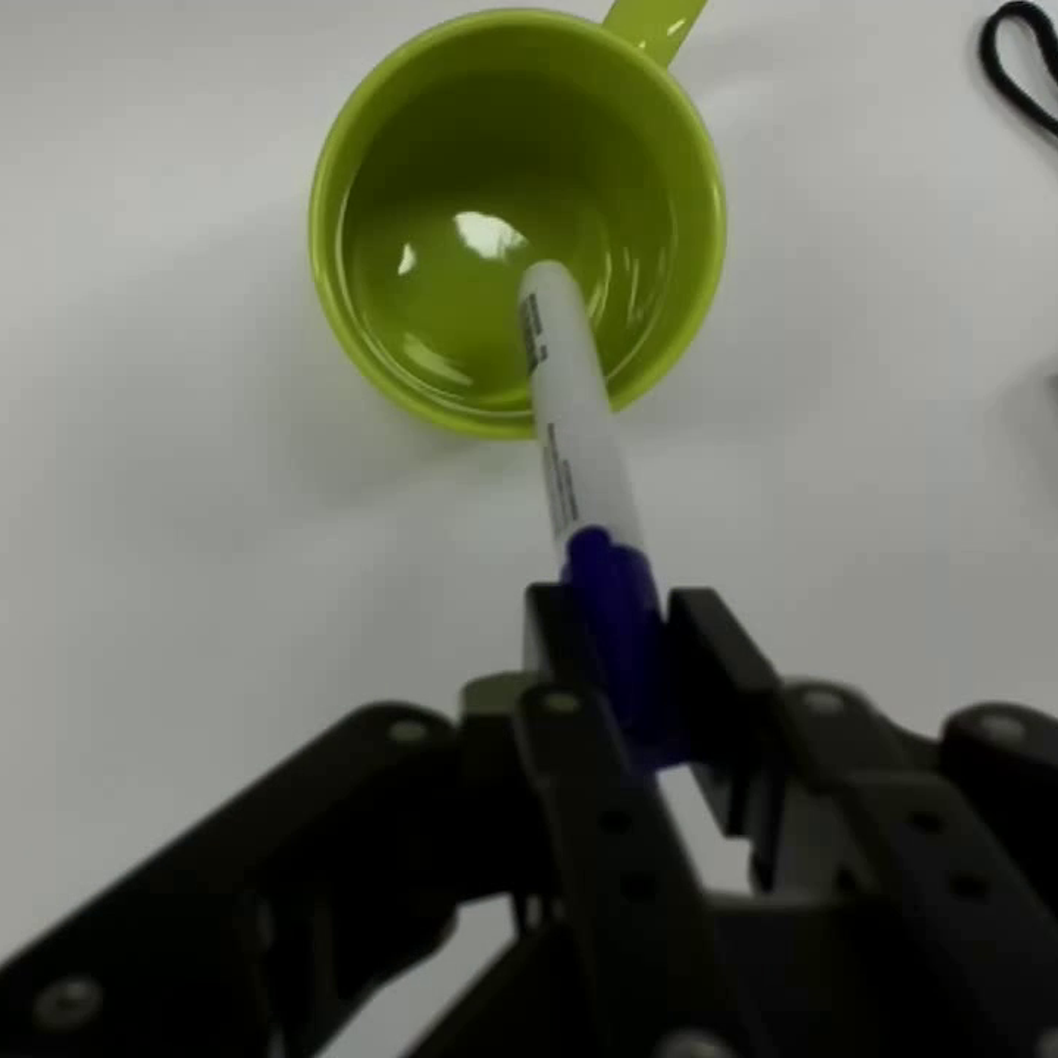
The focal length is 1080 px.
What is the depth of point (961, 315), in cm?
31.8
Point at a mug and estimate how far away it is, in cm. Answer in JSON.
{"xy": [520, 144], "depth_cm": 27.9}
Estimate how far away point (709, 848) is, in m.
0.131
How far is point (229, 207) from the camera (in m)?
0.310
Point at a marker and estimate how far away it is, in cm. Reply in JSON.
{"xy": [585, 472], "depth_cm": 19.5}
